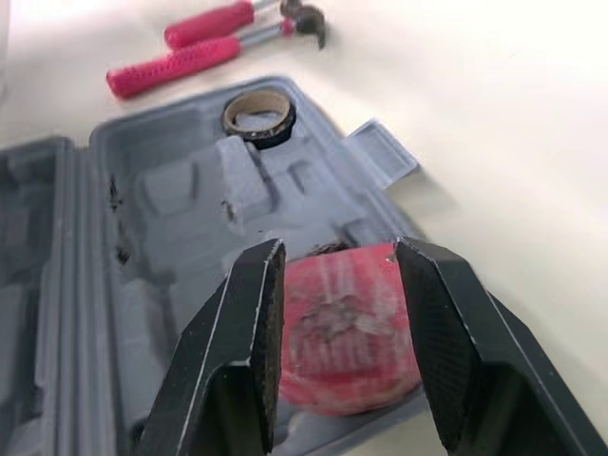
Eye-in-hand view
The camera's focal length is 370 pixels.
Q1. As seen in the photo, which lies farther from the camera: the spot at <287, 14> or the spot at <36, 204>?
1: the spot at <36, 204> 2: the spot at <287, 14>
A1. 2

Q2. Tell me how much more distant the spot at <180, 35> is than the spot at <326, 379>.
1: 7 inches 2: 4 inches
A2. 1

Q3. Let me know whether the spot at <135, 311> is farther from the camera than 4 inches.
1: Yes 2: No
A3. 1

